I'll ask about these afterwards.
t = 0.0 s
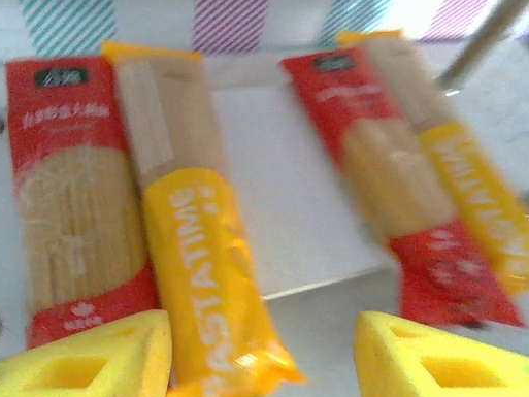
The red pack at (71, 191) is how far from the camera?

26.3 cm

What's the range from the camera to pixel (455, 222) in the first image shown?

30.0 cm

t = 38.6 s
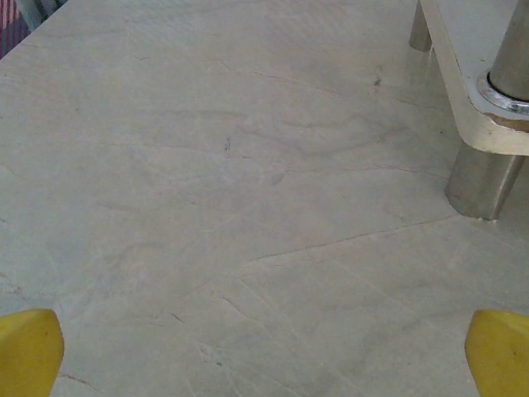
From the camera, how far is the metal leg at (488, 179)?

17.5 cm

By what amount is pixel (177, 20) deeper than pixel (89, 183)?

13.6 cm

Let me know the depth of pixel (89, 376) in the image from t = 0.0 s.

7.2 cm

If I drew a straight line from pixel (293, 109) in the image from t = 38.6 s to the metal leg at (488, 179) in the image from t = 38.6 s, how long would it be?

12.6 cm

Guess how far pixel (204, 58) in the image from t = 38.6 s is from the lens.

31.1 cm

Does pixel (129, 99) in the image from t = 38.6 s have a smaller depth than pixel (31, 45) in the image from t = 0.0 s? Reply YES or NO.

YES

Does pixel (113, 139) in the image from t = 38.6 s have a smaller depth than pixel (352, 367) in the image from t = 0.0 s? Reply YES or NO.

YES

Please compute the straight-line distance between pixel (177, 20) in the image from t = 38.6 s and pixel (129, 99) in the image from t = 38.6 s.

12.6 cm

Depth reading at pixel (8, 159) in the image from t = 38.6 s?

24.5 cm

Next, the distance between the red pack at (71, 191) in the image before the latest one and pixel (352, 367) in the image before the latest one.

25.8 cm

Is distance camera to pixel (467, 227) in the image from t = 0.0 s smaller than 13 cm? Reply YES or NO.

NO

